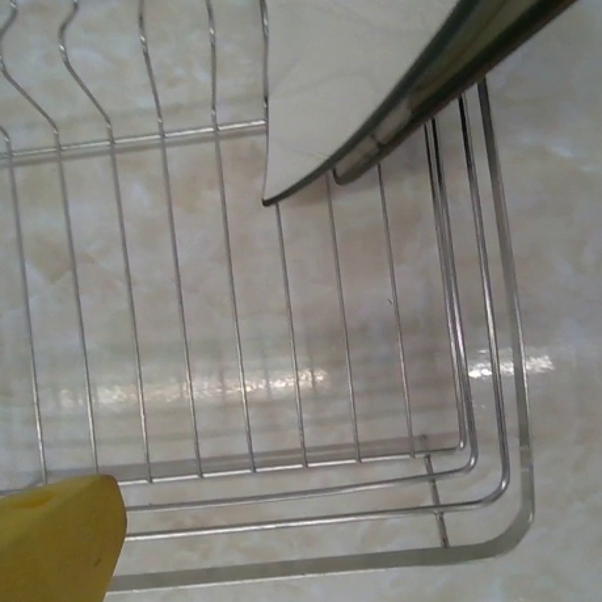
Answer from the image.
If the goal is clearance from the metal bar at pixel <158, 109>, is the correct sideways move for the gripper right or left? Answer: right
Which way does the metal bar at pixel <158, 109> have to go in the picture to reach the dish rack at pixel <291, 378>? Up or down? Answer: down
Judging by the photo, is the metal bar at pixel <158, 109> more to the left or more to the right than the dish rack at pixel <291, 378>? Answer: left
